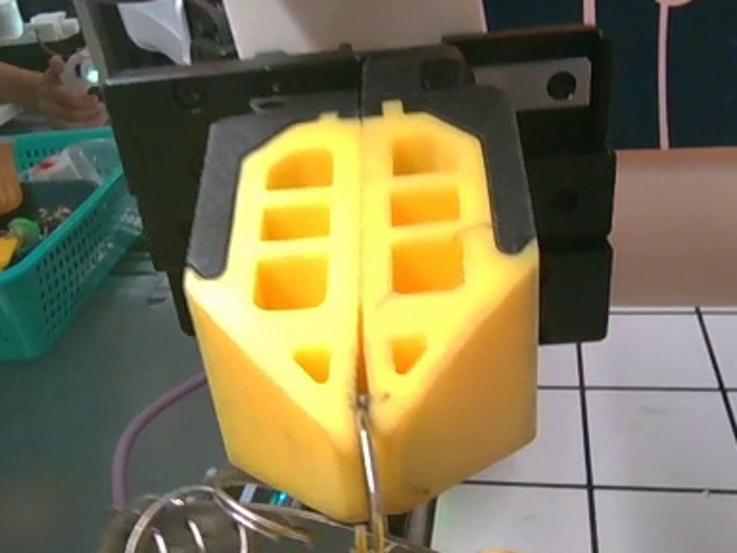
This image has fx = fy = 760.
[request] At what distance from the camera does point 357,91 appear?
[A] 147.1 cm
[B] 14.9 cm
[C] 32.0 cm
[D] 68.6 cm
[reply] [B] 14.9 cm
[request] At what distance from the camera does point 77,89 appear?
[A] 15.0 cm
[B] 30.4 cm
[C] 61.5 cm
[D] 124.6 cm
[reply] [D] 124.6 cm
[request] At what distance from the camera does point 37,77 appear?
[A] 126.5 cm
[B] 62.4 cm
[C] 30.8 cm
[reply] [A] 126.5 cm
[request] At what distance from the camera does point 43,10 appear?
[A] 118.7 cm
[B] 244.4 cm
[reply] [A] 118.7 cm
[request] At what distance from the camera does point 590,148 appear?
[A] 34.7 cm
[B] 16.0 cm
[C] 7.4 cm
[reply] [B] 16.0 cm
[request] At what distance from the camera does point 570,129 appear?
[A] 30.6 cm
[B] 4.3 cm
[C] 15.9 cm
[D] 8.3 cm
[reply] [C] 15.9 cm
